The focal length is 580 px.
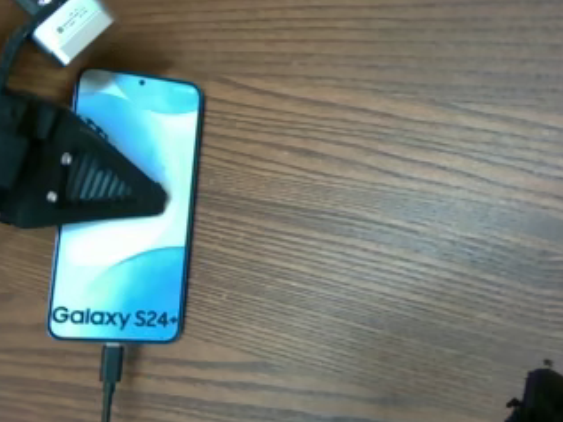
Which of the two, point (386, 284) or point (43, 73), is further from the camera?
point (43, 73)

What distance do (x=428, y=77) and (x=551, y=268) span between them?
0.401ft

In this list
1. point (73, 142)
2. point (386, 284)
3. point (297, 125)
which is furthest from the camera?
point (297, 125)

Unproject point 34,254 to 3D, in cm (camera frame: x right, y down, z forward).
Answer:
(-16.4, 2.9, 37.8)

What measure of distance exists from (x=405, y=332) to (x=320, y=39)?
0.582ft

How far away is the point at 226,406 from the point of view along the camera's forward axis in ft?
1.103

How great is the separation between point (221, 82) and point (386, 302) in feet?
0.546

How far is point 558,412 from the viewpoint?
0.282 ft

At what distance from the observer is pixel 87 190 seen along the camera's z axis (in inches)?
11.98

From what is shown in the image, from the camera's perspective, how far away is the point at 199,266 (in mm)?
349

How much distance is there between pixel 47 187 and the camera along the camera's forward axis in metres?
0.294

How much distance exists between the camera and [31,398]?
0.368 metres

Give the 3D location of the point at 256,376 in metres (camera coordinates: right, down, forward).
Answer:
(-0.015, 0.095, 0.334)

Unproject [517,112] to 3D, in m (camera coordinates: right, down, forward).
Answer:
(0.128, -0.054, 0.315)

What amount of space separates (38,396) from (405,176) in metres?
0.267

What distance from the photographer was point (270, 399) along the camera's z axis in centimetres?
33.1

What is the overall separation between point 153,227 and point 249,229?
0.187 ft

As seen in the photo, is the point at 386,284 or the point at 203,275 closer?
the point at 386,284

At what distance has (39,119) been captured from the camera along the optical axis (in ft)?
0.916

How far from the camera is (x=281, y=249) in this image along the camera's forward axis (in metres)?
0.338

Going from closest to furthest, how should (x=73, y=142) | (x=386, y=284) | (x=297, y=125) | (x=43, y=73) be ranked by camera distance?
(x=73, y=142) < (x=386, y=284) < (x=297, y=125) < (x=43, y=73)

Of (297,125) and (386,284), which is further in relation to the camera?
(297,125)

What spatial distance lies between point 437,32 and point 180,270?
204mm
